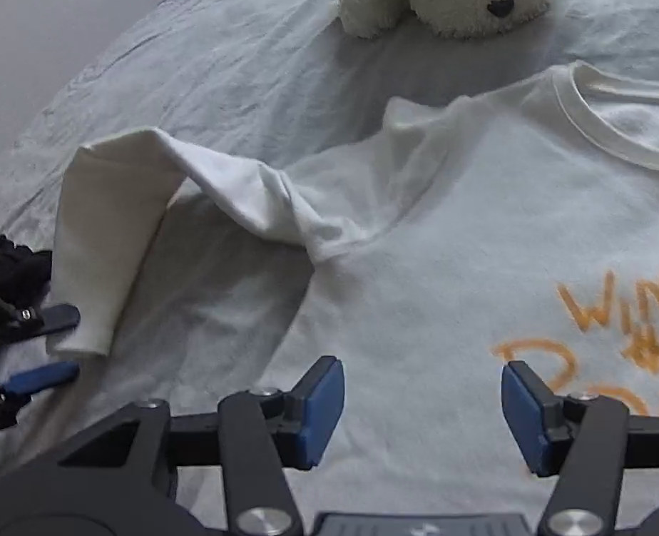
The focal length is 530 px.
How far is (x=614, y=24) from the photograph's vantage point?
31.4cm

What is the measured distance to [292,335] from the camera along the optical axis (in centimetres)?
25.8

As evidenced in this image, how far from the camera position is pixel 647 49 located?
0.921 ft

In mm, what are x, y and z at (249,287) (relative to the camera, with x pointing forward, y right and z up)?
(308, -47, -12)

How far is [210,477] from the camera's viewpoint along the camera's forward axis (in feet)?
0.75

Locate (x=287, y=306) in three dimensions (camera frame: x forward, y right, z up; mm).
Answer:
(285, -23, -21)

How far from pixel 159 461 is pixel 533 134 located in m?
0.27

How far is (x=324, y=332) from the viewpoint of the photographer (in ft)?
0.82

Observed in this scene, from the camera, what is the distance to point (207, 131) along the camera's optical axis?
480 mm

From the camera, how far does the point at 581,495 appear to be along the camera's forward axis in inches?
2.35

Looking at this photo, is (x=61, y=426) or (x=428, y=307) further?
(x=61, y=426)

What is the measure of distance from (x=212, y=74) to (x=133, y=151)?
286mm

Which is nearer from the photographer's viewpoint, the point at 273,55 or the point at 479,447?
the point at 479,447

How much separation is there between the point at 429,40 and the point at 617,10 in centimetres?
15.6

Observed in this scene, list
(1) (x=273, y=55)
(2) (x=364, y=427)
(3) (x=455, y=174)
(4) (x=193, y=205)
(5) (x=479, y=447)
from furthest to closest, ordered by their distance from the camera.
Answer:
(1) (x=273, y=55) > (4) (x=193, y=205) > (3) (x=455, y=174) > (2) (x=364, y=427) > (5) (x=479, y=447)

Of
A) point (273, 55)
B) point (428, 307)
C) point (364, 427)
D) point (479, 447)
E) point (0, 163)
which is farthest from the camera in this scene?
point (0, 163)

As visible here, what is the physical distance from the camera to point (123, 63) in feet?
2.91

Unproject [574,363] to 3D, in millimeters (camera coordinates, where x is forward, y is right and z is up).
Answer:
(187, 93, -38)

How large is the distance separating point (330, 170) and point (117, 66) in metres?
0.74

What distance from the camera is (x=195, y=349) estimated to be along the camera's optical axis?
0.30 meters

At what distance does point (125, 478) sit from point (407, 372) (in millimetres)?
164

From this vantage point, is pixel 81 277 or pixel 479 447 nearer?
pixel 479 447

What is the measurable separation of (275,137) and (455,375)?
0.27 m
